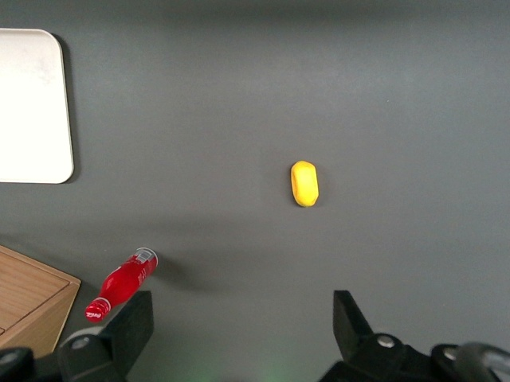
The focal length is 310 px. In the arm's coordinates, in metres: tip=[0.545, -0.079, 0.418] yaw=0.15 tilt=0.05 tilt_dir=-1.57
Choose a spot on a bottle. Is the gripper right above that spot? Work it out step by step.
Bottle: pixel (121, 284)
Going straight down, the gripper lands at: (256, 178)
Error right in the image ~ -0.217 m
Error up in the image ~ -0.151 m
Image right, in the arm's axes = (cos(yaw), sin(yaw)) = (cos(0.15), sin(0.15)) = (0.989, 0.149)
Image up, in the arm's axes = (-sin(yaw), cos(yaw)) = (-0.149, 0.989)
Move = error right * image right + error up * image up = -0.217 * (0.989, 0.149) + (-0.151) * (-0.149, 0.989) = (-0.192, -0.182) m
Target = tip + move = (0.545, -0.079) + (-0.192, -0.182) = (0.353, -0.261) m
Length of the move = sqrt((-0.192)**2 + (-0.182)**2) = 0.265 m
Lined up (within 0.02 m)? 0.265 >= 0.02, so no
